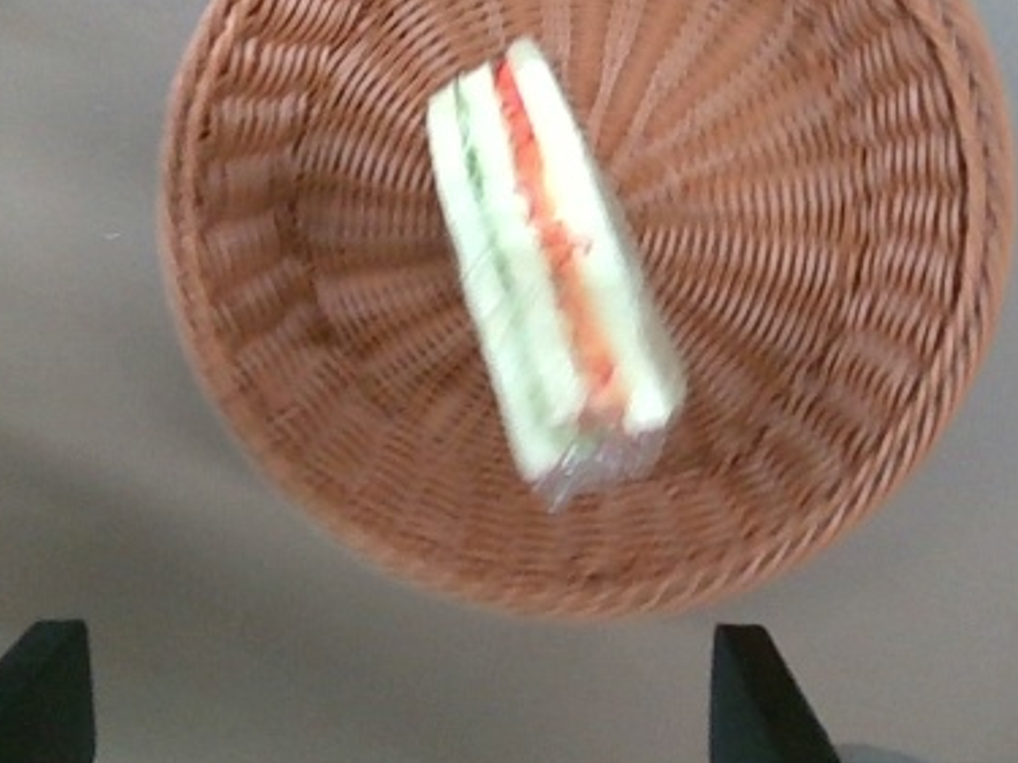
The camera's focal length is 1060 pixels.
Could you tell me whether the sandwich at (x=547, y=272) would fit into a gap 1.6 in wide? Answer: Nope
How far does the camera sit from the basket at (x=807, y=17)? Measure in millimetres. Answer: I'd estimate 377 mm.
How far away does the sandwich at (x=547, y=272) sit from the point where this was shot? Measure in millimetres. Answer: The camera is 325 mm from the sandwich at (x=547, y=272).
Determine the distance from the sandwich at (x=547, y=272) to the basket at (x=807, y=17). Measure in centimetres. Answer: ~14.4 cm
